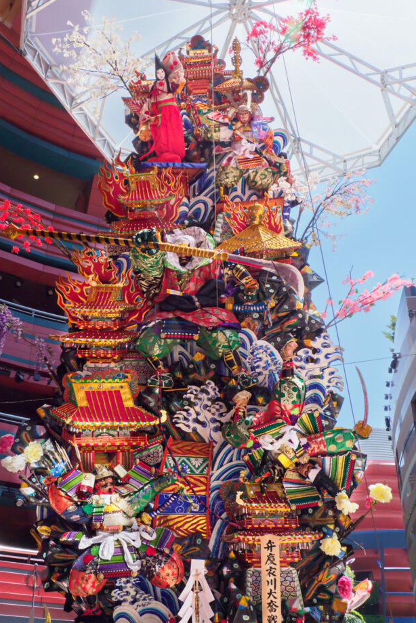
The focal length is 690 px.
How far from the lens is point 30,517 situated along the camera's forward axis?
44.3 feet

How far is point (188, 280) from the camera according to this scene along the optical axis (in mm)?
9631

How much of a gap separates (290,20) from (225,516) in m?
8.87

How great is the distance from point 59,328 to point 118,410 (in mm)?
7926

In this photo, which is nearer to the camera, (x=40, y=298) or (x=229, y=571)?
(x=229, y=571)

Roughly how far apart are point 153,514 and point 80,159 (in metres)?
11.3

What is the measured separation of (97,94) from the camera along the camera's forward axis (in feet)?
47.3

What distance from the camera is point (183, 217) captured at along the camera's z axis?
10.7 meters

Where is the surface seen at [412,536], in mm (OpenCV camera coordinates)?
(4296, 4723, 14378)

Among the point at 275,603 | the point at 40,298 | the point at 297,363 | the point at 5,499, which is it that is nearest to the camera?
the point at 275,603

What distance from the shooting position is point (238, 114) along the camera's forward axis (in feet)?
38.2

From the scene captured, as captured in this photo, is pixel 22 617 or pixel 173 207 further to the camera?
pixel 173 207

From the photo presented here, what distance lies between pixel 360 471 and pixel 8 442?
435 centimetres

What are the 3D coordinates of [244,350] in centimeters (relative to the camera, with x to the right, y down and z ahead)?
(50, 54, 944)

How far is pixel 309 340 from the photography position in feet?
31.9

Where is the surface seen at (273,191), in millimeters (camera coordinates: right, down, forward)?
(1052, -1934, 11107)

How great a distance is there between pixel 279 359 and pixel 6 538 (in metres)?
7.34

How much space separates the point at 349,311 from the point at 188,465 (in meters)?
4.31

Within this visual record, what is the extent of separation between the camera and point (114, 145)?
16.2 metres

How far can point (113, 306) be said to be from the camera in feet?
31.7

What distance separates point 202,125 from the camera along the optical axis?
11.6 meters

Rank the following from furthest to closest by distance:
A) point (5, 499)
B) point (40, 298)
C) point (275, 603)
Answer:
point (40, 298) > point (5, 499) > point (275, 603)

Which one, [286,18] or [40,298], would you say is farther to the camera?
[40,298]
